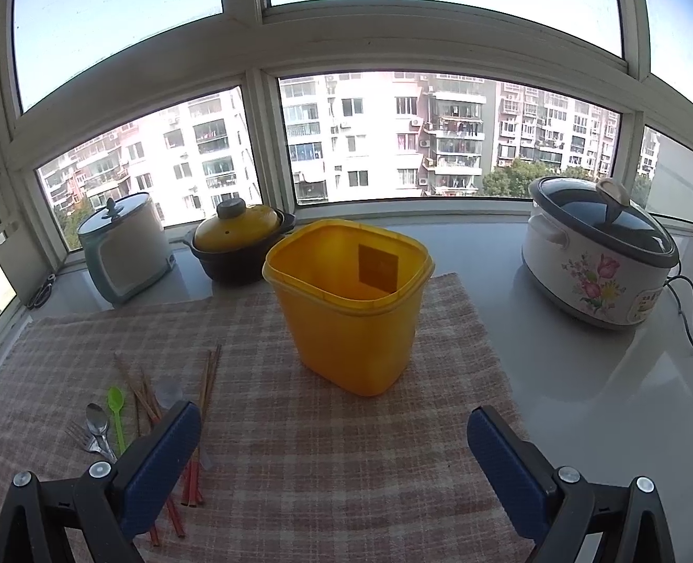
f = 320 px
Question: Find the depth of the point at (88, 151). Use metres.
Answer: Approximately 0.531 m.

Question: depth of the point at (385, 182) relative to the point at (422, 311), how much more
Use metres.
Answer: Approximately 0.233 m.

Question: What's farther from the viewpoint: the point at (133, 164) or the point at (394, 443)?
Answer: The point at (133, 164).

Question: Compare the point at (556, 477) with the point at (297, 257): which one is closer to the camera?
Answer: The point at (556, 477).

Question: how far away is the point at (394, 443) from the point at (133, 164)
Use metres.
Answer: Approximately 0.738 m.

